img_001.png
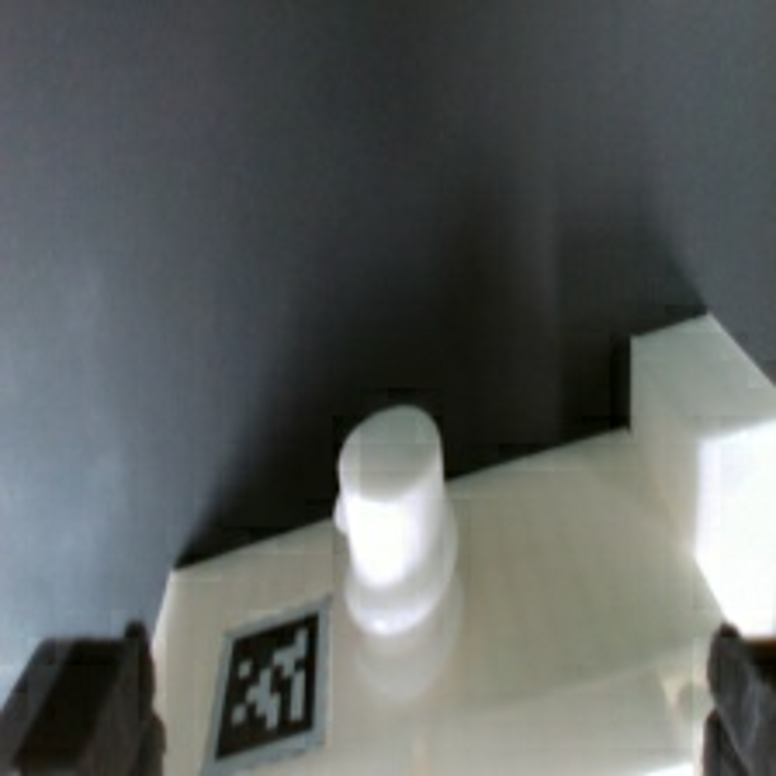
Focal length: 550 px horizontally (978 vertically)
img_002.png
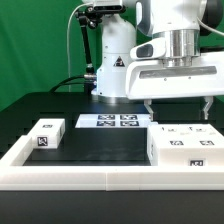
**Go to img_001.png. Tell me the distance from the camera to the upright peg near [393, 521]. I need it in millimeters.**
Around 98mm.

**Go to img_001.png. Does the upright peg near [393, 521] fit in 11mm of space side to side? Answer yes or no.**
No.

